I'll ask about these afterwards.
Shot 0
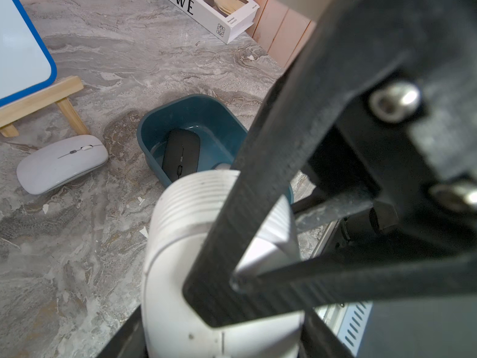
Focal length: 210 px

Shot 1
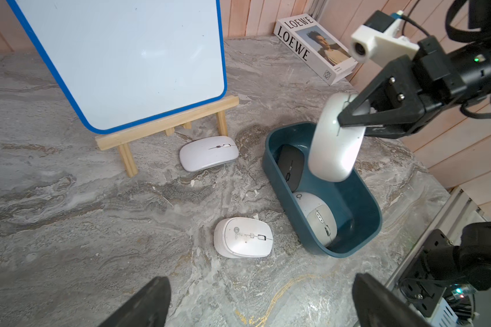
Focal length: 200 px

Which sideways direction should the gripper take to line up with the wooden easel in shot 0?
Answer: Left.
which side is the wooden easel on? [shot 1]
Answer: Left.
